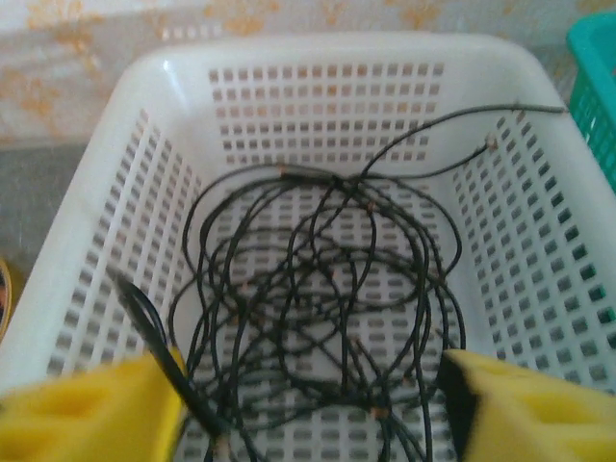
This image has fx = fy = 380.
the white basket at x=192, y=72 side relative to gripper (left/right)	left
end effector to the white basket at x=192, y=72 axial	21.1 centimeters
